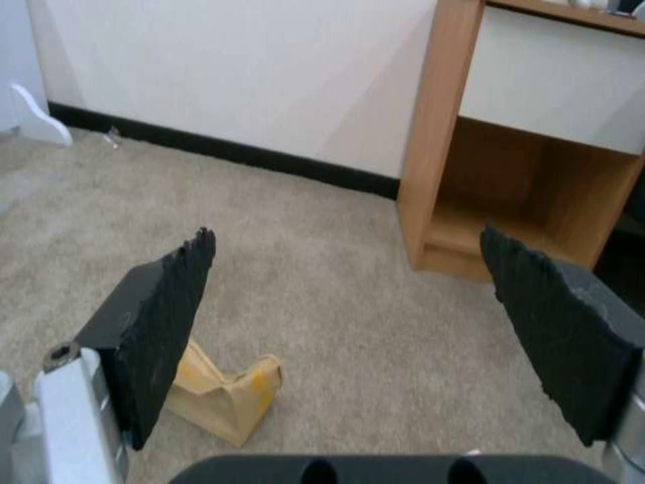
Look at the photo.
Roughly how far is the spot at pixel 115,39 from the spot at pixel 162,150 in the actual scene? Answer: 0.258 metres.
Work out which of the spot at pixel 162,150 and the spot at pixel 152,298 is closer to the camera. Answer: The spot at pixel 152,298.
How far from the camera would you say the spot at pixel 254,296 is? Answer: 0.622 metres.
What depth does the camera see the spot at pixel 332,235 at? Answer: 0.831 metres.
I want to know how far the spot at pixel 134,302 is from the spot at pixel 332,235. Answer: 0.757 metres.
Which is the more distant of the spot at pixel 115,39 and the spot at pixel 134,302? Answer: The spot at pixel 115,39.
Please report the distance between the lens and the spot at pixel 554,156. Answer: 0.874 metres.
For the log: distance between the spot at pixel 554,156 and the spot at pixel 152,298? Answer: 1.052 metres.
